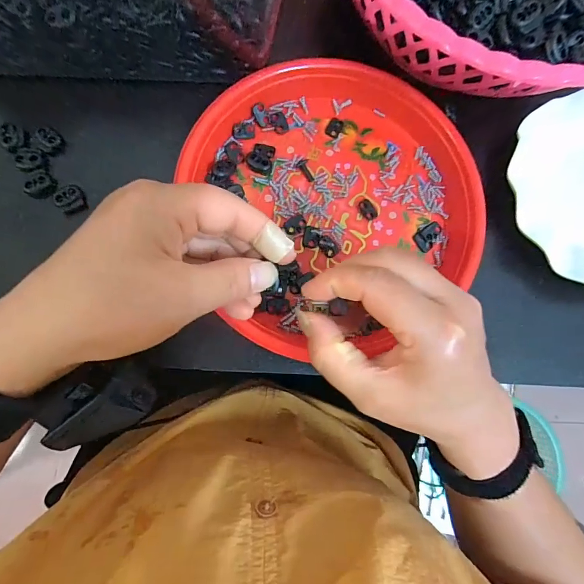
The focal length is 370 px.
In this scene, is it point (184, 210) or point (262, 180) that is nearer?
point (184, 210)

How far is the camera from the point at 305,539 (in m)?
0.197

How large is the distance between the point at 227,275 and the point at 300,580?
15.4 cm

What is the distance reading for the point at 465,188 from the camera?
29.8 centimetres

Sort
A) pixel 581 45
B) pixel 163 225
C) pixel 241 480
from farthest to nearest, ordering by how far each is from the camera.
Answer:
pixel 581 45, pixel 241 480, pixel 163 225

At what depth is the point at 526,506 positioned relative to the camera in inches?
9.67

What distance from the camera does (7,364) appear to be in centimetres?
15.5

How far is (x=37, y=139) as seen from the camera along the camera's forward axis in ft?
0.932

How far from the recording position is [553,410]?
133.2 centimetres

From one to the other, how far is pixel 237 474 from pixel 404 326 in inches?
5.53

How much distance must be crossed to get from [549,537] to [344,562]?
16.8 centimetres

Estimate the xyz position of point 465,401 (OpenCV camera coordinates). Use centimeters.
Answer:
(9.1, 5.7, 19.4)

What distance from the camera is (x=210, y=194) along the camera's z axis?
0.176 m

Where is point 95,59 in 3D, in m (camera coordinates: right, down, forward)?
(-0.146, -0.173, 0.275)

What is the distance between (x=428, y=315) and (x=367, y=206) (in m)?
0.157

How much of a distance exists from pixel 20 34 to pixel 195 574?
34.4 centimetres

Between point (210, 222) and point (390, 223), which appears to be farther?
point (390, 223)

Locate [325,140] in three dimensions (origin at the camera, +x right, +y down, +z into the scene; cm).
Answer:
(2.8, -12.7, 31.0)

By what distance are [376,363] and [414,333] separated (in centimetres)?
3.0

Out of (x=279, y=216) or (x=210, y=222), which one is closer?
(x=210, y=222)

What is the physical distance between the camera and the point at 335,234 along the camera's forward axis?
0.300 metres

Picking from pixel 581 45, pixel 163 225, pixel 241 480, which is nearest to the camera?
pixel 163 225

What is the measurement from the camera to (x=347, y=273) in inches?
7.54
